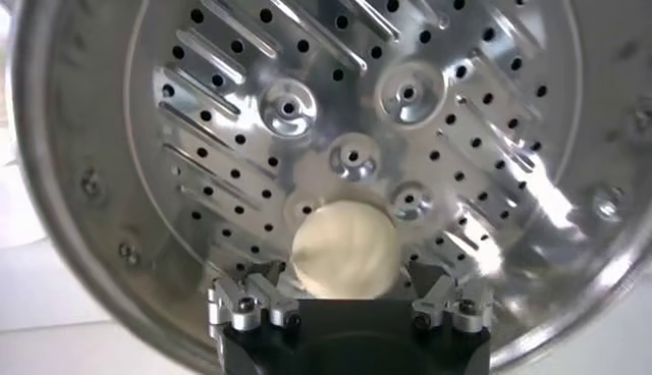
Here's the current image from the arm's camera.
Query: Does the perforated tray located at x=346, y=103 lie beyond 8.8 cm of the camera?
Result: Yes.
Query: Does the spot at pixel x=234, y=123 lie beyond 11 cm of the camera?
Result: Yes.
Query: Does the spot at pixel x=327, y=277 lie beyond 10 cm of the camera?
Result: Yes.
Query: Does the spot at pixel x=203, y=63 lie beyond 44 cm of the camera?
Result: No.
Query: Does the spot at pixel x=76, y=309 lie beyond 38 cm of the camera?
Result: Yes.
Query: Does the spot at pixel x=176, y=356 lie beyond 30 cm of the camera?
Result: No.
